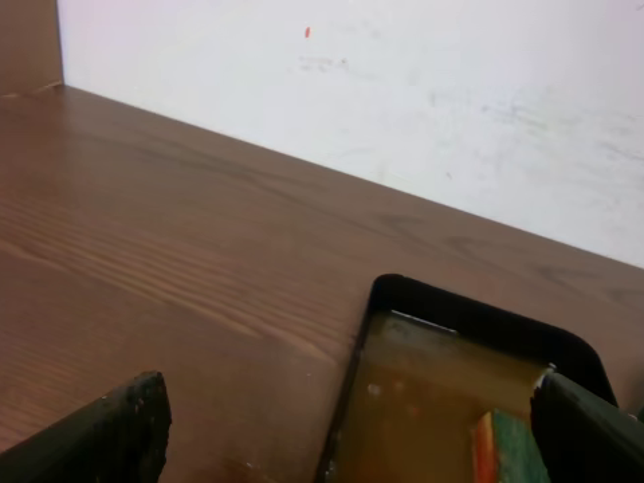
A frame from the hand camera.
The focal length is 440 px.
What's the camera depth reading for the white wall at pixel column 458, row 93? (Use "absent" if it's out of view.)
Answer:
about 51.0 cm
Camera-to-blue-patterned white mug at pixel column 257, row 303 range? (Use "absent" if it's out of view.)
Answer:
absent
Camera distance of point column 503, row 113?
Answer:
about 51.0 cm
